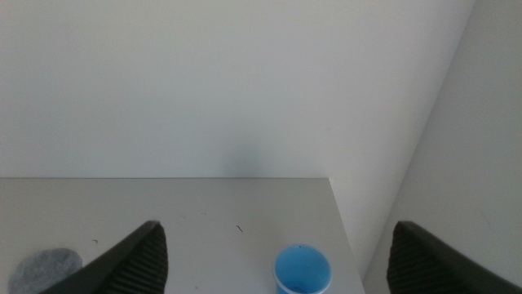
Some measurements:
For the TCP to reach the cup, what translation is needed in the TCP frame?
1.9 inches to the right / 9.1 inches down / 11.5 inches forward
